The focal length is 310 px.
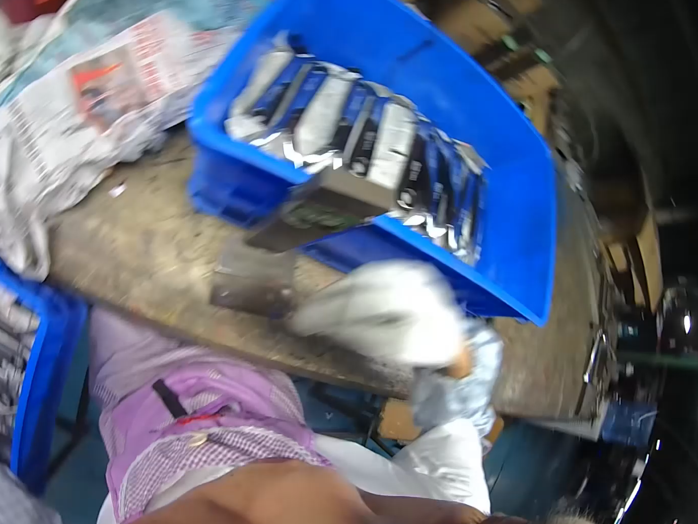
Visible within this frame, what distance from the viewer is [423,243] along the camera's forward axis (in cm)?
28.6

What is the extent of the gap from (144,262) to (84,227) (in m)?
0.097

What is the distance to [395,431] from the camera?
81.2cm

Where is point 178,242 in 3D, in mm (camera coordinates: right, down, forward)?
(-213, -27, 353)

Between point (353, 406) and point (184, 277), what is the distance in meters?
1.111

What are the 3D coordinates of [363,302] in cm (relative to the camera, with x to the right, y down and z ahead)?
(0.9, 2.5, 19.6)

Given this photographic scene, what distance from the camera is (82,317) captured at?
1.290ft

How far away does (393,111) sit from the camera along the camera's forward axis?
1.577 feet

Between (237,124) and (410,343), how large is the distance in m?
0.294

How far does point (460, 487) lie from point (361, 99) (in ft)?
1.643

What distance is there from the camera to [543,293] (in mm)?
428

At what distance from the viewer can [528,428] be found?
2.476 meters

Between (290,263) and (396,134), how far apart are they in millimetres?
269

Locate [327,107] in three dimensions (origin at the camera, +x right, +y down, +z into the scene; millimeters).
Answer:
(-25, -223, 412)

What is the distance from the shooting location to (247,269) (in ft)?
1.171

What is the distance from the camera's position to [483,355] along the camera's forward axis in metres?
0.289

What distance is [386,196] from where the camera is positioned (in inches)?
7.40

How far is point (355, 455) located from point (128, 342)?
0.429 m
